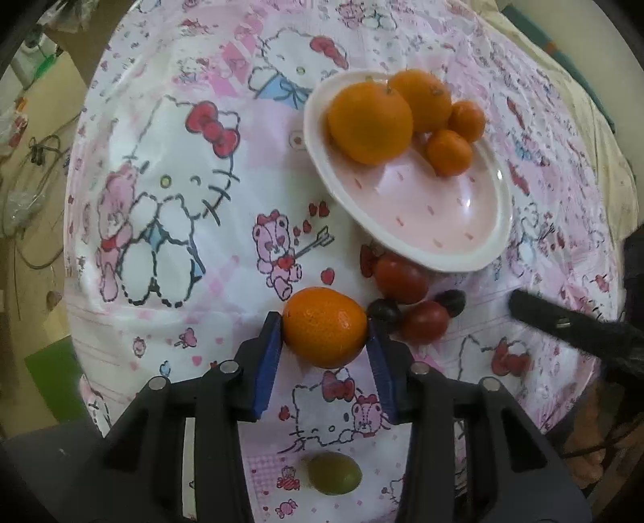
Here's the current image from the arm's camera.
### Could you tell me how far apart the surface at (345,46) and the surface at (275,60) really are? In cm, please.
approximately 9.1 cm

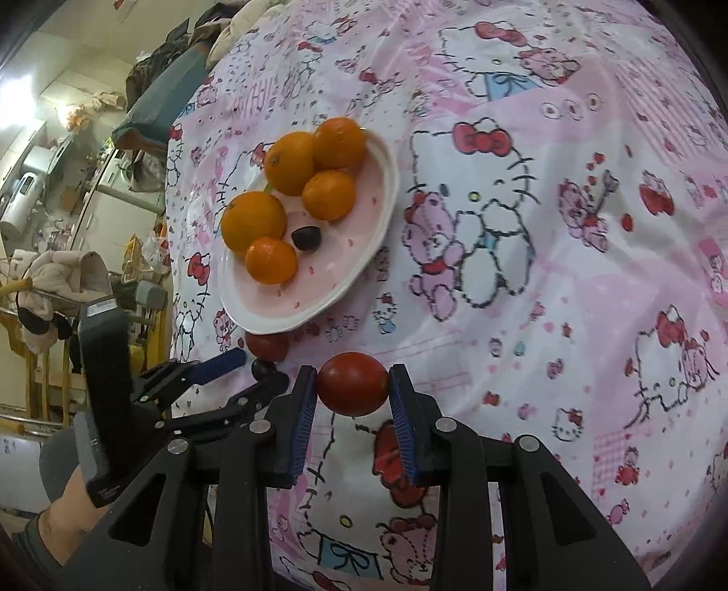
### Could you tell me how far apart the surface at (362,62) and the surface at (578,178) really are? In cm, please.
approximately 28.1 cm

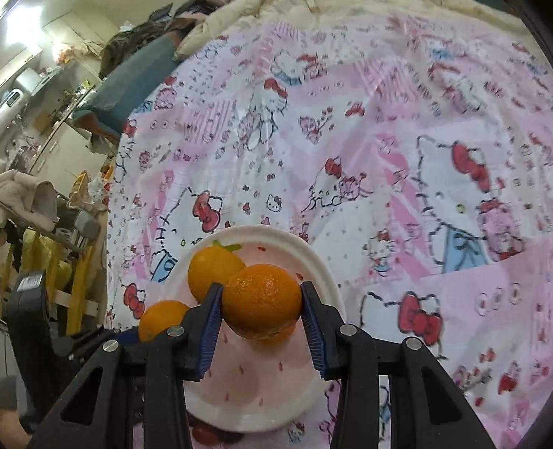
### Could you tell me how far apart the surface at (165,128) and the surface at (383,219) really are? In cm, please.
approximately 40.4 cm

